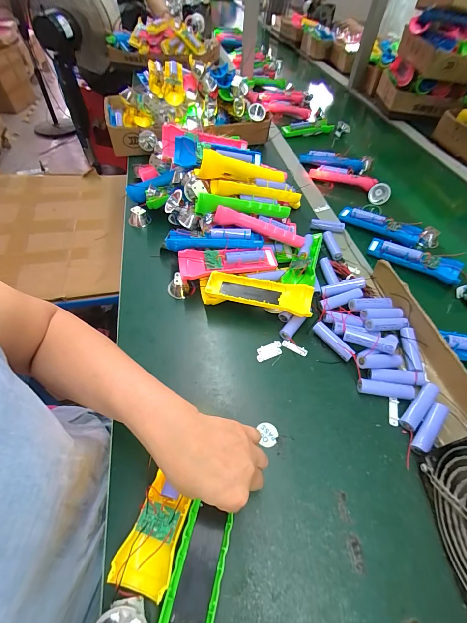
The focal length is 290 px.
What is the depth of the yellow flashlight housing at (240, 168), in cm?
50.1
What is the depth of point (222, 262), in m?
0.452
